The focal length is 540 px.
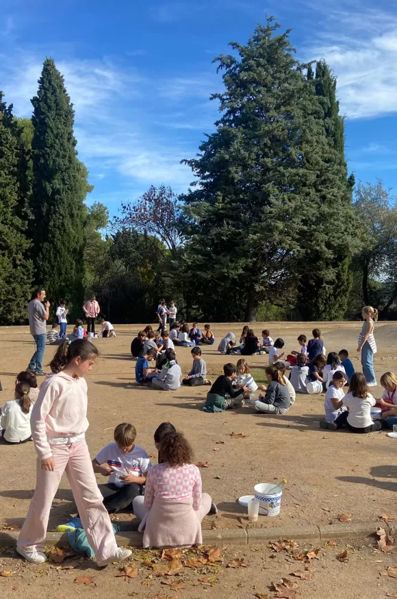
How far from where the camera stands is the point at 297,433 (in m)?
8.28

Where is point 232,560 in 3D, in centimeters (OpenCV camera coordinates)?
(27, 209, 436)

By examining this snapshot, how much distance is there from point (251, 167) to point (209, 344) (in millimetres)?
11244

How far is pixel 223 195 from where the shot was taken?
27.3 metres

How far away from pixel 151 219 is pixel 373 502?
27.7 meters

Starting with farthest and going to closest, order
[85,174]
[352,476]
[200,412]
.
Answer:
[85,174]
[200,412]
[352,476]

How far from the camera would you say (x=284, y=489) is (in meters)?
5.77

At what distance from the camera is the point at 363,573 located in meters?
4.18

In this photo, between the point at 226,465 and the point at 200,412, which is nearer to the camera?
the point at 226,465

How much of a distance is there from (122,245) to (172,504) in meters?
29.1

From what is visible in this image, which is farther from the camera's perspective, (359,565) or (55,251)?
(55,251)

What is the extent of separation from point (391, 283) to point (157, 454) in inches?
1224

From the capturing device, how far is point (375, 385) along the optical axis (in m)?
11.9

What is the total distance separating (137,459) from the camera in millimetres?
5414

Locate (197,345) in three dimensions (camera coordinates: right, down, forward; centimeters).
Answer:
(-4, 165, 1973)

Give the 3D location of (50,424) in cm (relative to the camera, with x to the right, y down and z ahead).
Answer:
(-109, 92, 401)

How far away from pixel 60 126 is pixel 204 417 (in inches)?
935

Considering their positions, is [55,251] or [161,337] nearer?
[161,337]

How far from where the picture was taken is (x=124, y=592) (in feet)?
12.8

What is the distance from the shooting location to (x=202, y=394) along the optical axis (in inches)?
447

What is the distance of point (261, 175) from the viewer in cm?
2686

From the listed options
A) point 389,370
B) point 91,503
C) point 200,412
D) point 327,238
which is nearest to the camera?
point 91,503

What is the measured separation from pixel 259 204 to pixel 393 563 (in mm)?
23702
